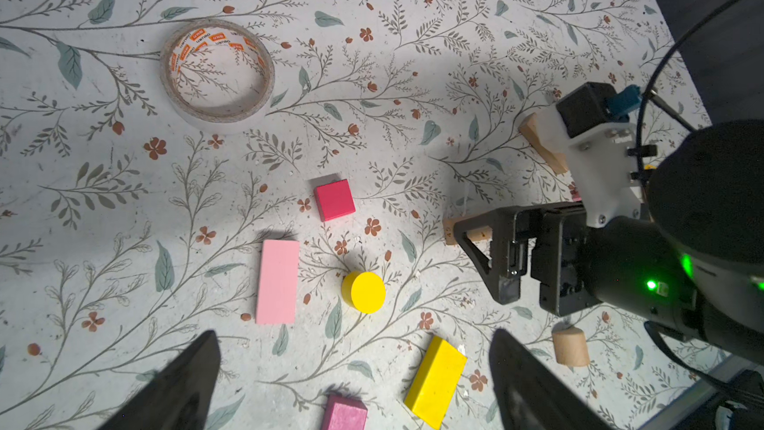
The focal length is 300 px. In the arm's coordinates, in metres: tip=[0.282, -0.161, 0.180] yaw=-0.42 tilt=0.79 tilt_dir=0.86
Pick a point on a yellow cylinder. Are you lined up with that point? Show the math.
Yellow cylinder: at (365, 292)
Spot straight below the gripper: (296, 301)
Offset right in the image ~ 0.052 m
Offset up in the image ~ 0.007 m
Image right, in the arm's axes = (cos(yaw), sin(yaw)) = (cos(-0.42), sin(-0.42)) = (0.913, -0.408)
Image up, in the arm's axes = (-sin(yaw), cos(yaw)) = (0.408, 0.913)
Move = offset right * image right + offset up * image up = 0.052 * (0.913, -0.408) + 0.007 * (0.408, 0.913) = (0.050, -0.015) m
Target = tip + move = (0.282, -0.161) + (0.050, -0.015) = (0.332, -0.176) m
Length of the move = sqrt(0.050**2 + (-0.015)**2) = 0.052 m
Lined up (within 0.02 m)? 0.052 >= 0.02, so no
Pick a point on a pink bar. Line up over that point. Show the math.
Pink bar: at (277, 281)
Spot straight below the gripper: (296, 301)
Offset right in the image ~ -0.017 m
Offset up in the image ~ 0.016 m
Image right, in the arm's axes = (cos(yaw), sin(yaw)) = (cos(-0.42), sin(-0.42)) = (0.913, -0.408)
Image up, in the arm's axes = (-sin(yaw), cos(yaw)) = (0.408, 0.913)
Move = offset right * image right + offset up * image up = -0.017 * (0.913, -0.408) + 0.016 * (0.408, 0.913) = (-0.009, 0.022) m
Target = tip + move = (0.282, -0.161) + (-0.009, 0.022) = (0.273, -0.139) m
Length of the move = sqrt((-0.009)**2 + 0.022**2) = 0.024 m
Lined up to begin with (within 0.02 m)? 0.024 >= 0.02, so no
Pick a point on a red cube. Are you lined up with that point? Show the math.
Red cube: at (334, 199)
Spot straight below the gripper: (296, 301)
Offset right in the image ~ 0.029 m
Offset up in the image ~ 0.080 m
Image right, in the arm's axes = (cos(yaw), sin(yaw)) = (cos(-0.42), sin(-0.42)) = (0.913, -0.408)
Image up, in the arm's axes = (-sin(yaw), cos(yaw)) = (0.408, 0.913)
Move = offset right * image right + offset up * image up = 0.029 * (0.913, -0.408) + 0.080 * (0.408, 0.913) = (0.059, 0.061) m
Target = tip + move = (0.282, -0.161) + (0.059, 0.061) = (0.341, -0.100) m
Length of the move = sqrt(0.059**2 + 0.061**2) = 0.085 m
Lined up (within 0.02 m)? 0.085 >= 0.02, so no
